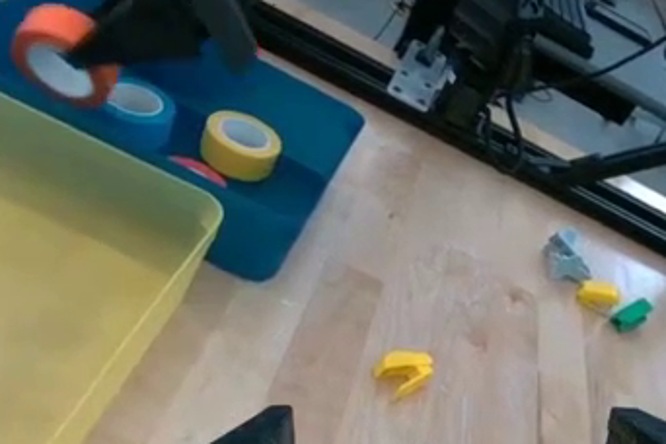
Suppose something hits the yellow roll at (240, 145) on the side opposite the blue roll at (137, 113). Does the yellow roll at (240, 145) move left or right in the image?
left

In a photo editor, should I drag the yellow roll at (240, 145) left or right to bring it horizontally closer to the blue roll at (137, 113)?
left

